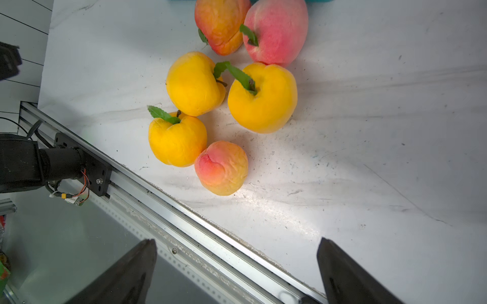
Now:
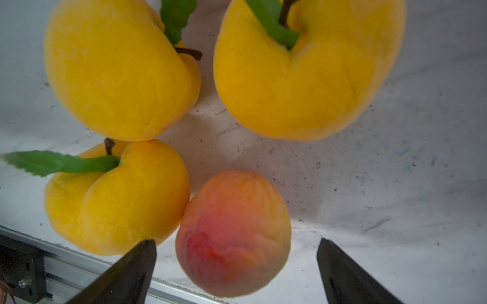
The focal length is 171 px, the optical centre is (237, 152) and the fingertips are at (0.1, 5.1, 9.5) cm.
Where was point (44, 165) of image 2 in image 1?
[157, 113]
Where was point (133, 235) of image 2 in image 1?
[179, 151]
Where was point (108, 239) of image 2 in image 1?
[170, 149]
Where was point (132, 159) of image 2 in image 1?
[186, 121]
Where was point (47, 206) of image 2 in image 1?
[150, 130]
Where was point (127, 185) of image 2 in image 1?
[183, 130]
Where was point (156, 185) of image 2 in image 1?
[193, 134]
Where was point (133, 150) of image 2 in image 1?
[187, 118]
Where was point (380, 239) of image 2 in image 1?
[295, 200]
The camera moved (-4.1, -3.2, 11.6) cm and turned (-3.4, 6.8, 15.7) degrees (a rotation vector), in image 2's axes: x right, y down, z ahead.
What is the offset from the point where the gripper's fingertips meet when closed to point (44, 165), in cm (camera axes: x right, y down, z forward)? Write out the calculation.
In image 1: (157, 113)
Lens distortion: small
Corrected for the turn = (157, 113) rotated by (3.4, -6.8, -15.7) degrees = (120, 127)
Disparity in x = 120 − 44 = 76 px
Pixels from centre = 120 − 237 = -117 px
Depth = (focal length × move right − pixels from centre × move ahead) ÷ disparity = (171 × (-4.1) − (-117) × 11.6) ÷ 76 = (-701.1 − (-1357.2)) ÷ 76 = 656.1 ÷ 76 = 8.6 cm
Right of the camera = (x − centre x) × depth ÷ focal length = (44 − 237) × 8.6 ÷ 171 = -9.7 cm
Down from the camera = (y − centre y) × depth ÷ focal length = (165 − 152) × 8.6 ÷ 171 = 0.7 cm
From the fingertips = (right, down, depth) − fingertips = (-9.7, 0.7, 8.6) − (0.1, 5.1, 9.5) = (-9.8, -4.4, -0.9) cm
Between the fingers? no
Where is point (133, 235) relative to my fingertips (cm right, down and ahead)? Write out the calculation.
In image 1: (179, 151)
Lens distortion: small
Corrected for the turn = (179, 151) rotated by (3.4, -6.8, -15.7) degrees = (156, 160)
Disparity in y = 160 − 235 = -75 px
Pixels from centre = 160 − 152 = 8 px
Depth = (focal length × move down − pixels from centre × move ahead) ÷ disparity = (171 × (-3.2) − 8 × 11.6) ÷ (-75) = (-547.2 − 92.8) ÷ (-75) = -640 ÷ (-75) = 8.5 cm
Right of the camera ≈ -5.2 cm
Down from the camera ≈ 3.9 cm
From the fingertips = (right, down, depth) − fingertips = (-5.2, 3.9, 8.5) − (0.1, 5.1, 9.5) = (-5.3, -1.2, -1.0) cm
Between the fingers? no
